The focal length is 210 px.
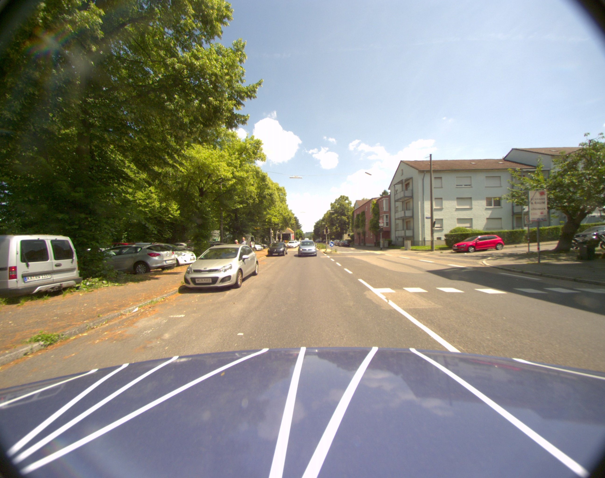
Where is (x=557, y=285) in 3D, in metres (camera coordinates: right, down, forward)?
(8.69, 1.49, 7.26)

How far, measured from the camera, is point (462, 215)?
2788 centimetres

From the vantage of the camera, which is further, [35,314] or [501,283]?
[501,283]

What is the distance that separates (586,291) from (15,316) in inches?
582

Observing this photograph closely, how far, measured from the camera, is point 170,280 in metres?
8.89

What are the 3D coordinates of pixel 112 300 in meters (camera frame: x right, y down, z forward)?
(-5.32, 1.63, 5.91)

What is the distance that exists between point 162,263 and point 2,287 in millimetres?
5257

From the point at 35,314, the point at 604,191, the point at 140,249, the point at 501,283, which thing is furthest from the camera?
the point at 604,191

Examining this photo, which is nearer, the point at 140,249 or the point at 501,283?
the point at 501,283

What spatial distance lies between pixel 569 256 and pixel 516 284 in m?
9.74

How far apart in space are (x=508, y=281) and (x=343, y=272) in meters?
6.13

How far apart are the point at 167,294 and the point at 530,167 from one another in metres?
41.2

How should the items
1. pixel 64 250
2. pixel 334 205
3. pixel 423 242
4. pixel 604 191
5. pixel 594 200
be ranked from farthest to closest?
pixel 334 205 > pixel 423 242 > pixel 604 191 > pixel 594 200 > pixel 64 250

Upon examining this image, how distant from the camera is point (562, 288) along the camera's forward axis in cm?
675

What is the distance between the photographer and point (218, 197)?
58.0 feet

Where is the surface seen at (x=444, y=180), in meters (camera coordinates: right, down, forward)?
(18.46, -7.98, 27.91)

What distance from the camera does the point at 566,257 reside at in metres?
12.2

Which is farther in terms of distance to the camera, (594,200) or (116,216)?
(594,200)

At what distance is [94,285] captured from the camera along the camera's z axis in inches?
277

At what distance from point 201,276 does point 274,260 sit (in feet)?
38.7

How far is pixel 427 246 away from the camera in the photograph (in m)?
25.7

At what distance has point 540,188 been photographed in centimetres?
1299

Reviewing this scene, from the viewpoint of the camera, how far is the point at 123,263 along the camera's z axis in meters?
9.58
